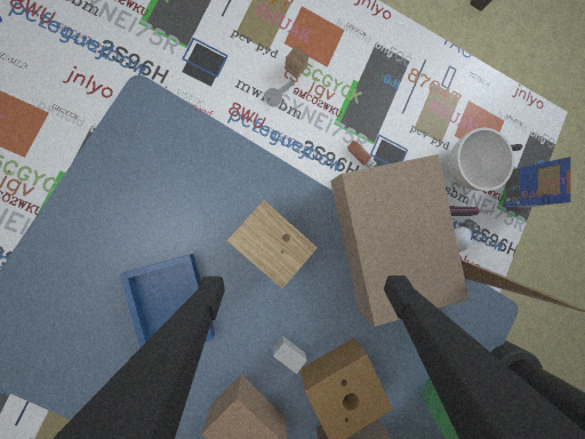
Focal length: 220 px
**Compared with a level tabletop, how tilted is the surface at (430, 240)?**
0°.

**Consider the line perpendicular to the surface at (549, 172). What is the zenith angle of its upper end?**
90°.

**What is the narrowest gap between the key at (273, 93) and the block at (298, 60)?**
0.006 m.

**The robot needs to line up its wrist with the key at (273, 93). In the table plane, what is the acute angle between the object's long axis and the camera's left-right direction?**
29°.

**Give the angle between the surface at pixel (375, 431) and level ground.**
90°.

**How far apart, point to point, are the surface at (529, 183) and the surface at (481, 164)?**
0.067 m.

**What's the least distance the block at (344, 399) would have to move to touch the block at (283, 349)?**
0.009 m.

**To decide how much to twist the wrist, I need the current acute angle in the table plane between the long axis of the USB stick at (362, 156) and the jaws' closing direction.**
42°.

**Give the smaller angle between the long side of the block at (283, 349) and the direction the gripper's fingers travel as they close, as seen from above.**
39°.

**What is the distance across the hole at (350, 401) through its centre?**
0.022 m.

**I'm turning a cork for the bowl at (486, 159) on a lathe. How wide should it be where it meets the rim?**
0.085 m.

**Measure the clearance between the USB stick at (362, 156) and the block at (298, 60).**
0.123 m.

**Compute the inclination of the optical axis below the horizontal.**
83°.

